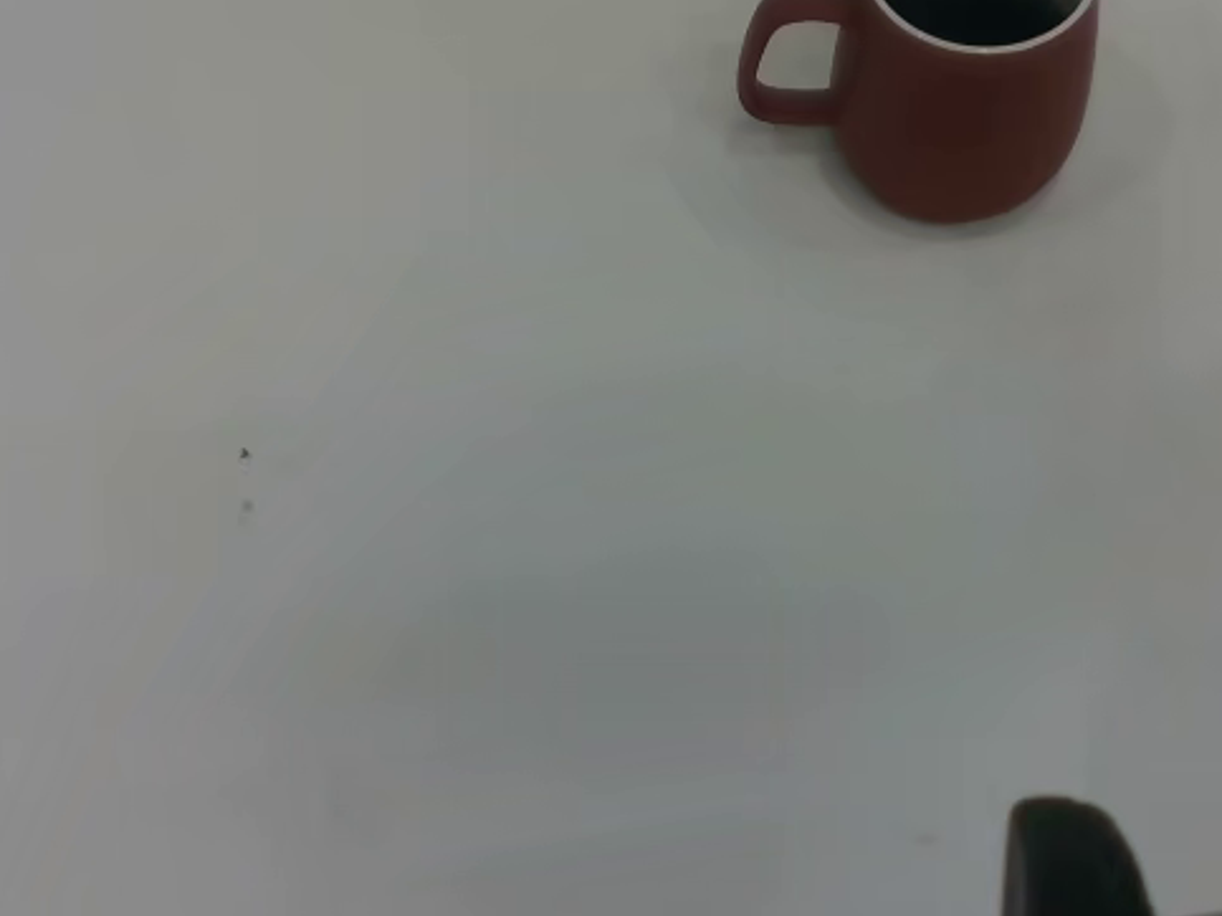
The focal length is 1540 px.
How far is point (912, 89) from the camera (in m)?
0.509
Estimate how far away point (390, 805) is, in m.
0.475
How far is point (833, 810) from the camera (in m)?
0.474
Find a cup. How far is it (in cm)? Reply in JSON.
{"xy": [962, 84], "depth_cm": 49.8}
